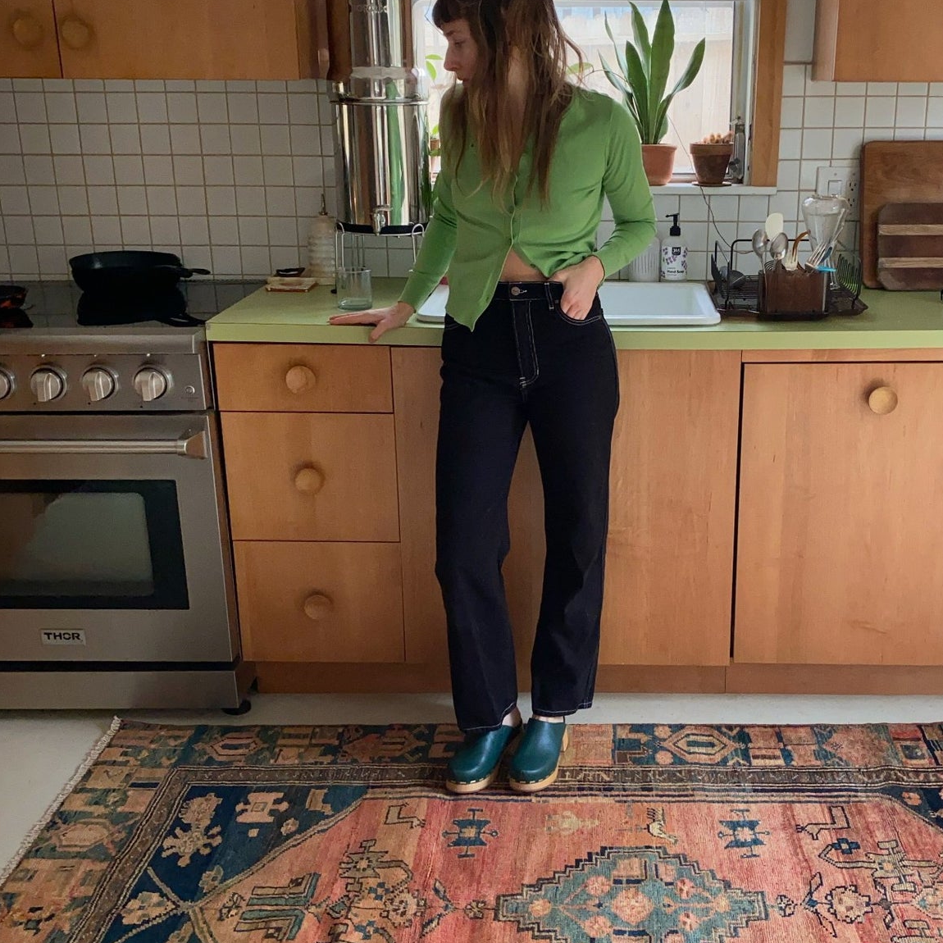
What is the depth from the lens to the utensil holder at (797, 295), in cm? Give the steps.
Opposite edges: (758, 292), (828, 292)
Physical span across the view ≈ 14.1 cm
Span in the image = 828 − 758 = 70 px
Focal length ≈ 1190 px
Distance = focal length × physical span ÷ span in the image = 1190 × 14.1 ÷ 70 = 239.7 cm
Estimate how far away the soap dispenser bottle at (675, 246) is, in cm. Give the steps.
Opposite edges: (675, 212), (675, 281)
Physical span across the view ≈ 16.1 cm
Span in the image = 281 − 212 = 69 px
Distance = focal length × physical span ÷ span in the image = 1190 × 16.1 ÷ 69 = 277.7 cm
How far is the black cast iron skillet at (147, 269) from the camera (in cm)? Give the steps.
Opposite edges: (70, 271), (208, 272)
Physical span across the view ≈ 28.4 cm
Span in the image = √((208 − 70)² + (272 − 271)²) = 138 px
Distance = focal length × physical span ÷ span in the image = 1190 × 28.4 ÷ 138 = 244.9 cm
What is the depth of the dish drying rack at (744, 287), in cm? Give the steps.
Opposite edges: (709, 278), (860, 277)
Physical span across the view ≈ 30.6 cm
Span in the image = √((860 − 709)² + (278 − 277)²) = 151 px
Distance = focal length × physical span ÷ span in the image = 1190 × 30.6 ÷ 151 = 241.2 cm
